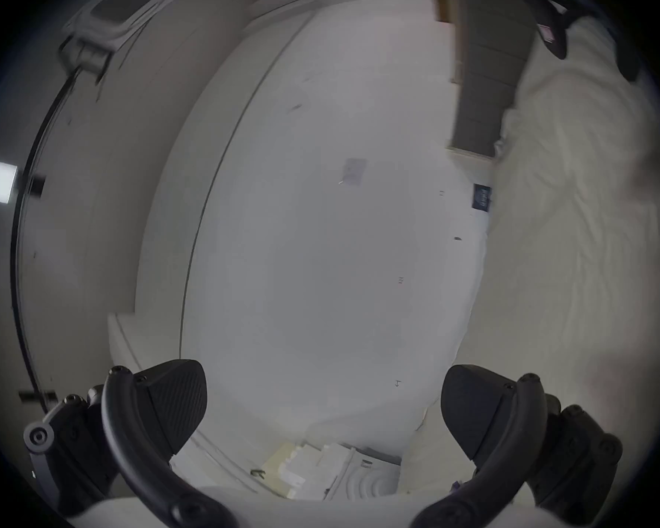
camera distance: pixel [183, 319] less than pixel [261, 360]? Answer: No
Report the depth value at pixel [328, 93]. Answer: 5.2 feet
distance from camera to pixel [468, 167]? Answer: 3.6 feet
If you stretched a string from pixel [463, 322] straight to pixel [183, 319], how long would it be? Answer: 9.6 feet
